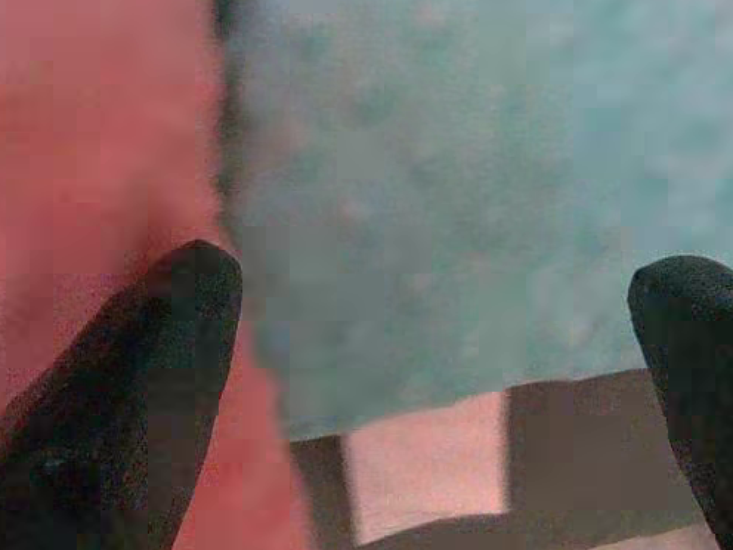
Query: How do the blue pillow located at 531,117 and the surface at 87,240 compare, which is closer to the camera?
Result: The surface at 87,240
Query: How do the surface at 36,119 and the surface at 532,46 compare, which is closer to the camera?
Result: The surface at 36,119
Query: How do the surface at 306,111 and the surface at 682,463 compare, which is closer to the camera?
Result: The surface at 682,463
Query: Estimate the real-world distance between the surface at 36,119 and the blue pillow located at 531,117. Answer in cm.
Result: 11.6 centimetres
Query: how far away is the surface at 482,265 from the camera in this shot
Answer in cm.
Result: 16.7 centimetres
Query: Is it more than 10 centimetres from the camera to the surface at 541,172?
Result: Yes
